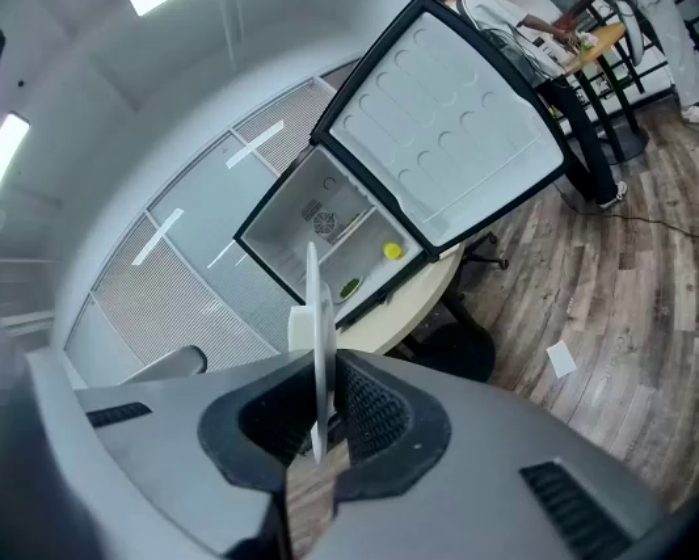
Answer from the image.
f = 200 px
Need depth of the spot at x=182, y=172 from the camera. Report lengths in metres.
1.308 metres
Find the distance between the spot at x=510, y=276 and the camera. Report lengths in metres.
1.120 metres
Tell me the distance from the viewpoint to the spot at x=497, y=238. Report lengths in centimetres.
141.0 centimetres
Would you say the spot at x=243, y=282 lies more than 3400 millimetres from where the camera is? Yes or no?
No
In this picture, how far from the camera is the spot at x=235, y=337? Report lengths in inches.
61.1 inches
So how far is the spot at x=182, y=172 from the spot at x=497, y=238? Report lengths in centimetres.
284.3 centimetres
